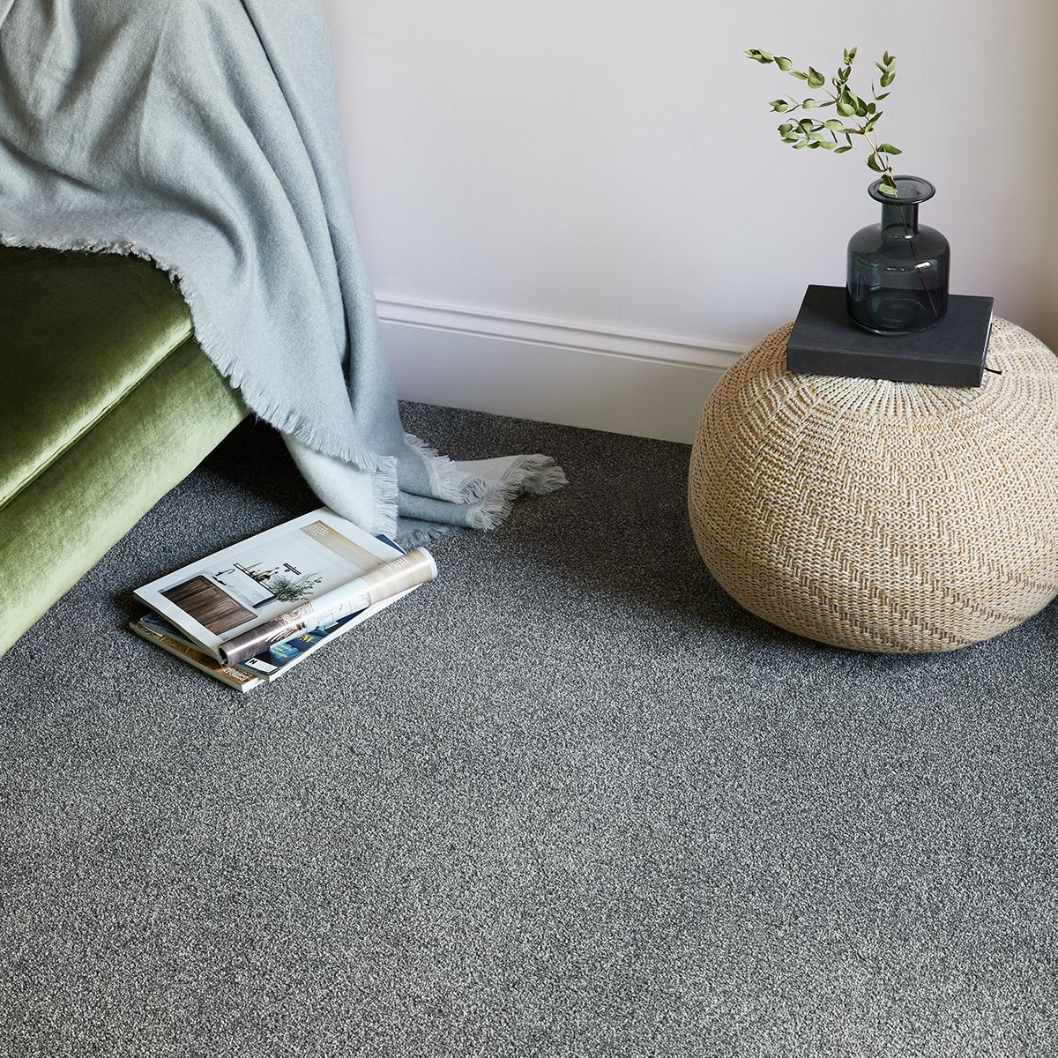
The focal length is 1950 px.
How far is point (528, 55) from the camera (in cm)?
266.8
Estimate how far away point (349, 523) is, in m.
2.702
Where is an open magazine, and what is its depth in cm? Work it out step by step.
Location: (277, 596)
Edges: (144, 638), (428, 551)
Apparent size = √((428 − 144)² + (638 − 551)²) = 297 px
Physical size ≈ 39.0 cm
Distance from the camera = focal length × physical size ÷ apparent size = 1950 × 39.0 ÷ 297 = 256.1 cm
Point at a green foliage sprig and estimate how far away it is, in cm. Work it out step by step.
Location: (845, 107)
Edges: (750, 48), (898, 153)
Apparent size = √((898 − 750)² + (153 − 48)²) = 181 px
Physical size ≈ 21.7 cm
Distance from the camera = focal length × physical size ÷ apparent size = 1950 × 21.7 ÷ 181 = 233.8 cm
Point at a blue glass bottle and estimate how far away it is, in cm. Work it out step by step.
Location: (898, 264)
Edges: (893, 333), (905, 176)
Apparent size = √((905 − 893)² + (333 − 176)²) = 157 px
Physical size ≈ 18.7 cm
Distance from the camera = focal length × physical size ÷ apparent size = 1950 × 18.7 ÷ 157 = 232.3 cm
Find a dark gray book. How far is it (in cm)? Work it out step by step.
Location: (888, 353)
Edges: (790, 338), (987, 348)
Apparent size = √((987 − 790)² + (348 − 338)²) = 197 px
Physical size ≈ 23.5 cm
Distance from the camera = focal length × physical size ÷ apparent size = 1950 × 23.5 ÷ 197 = 232.6 cm
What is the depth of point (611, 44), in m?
2.613
